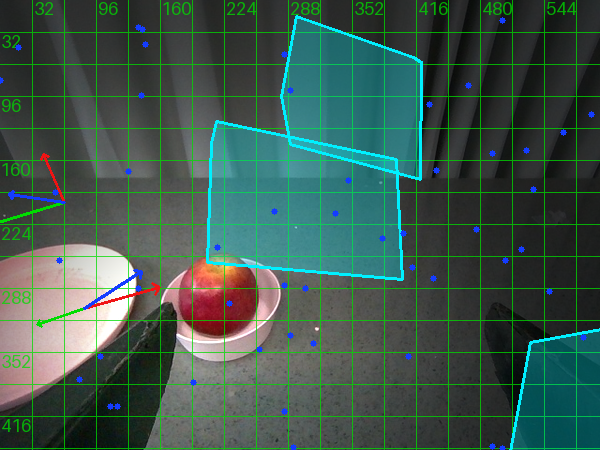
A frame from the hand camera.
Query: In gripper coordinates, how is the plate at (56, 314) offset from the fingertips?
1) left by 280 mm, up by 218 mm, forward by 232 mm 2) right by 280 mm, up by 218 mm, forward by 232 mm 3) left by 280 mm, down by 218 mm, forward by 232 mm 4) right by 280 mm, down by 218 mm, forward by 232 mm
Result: 3
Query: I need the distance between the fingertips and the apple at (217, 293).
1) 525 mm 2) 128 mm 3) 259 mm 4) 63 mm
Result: 3
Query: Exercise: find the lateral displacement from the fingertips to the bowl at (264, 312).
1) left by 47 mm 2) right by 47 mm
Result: 1
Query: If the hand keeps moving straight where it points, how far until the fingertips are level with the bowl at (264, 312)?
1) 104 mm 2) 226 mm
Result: 2
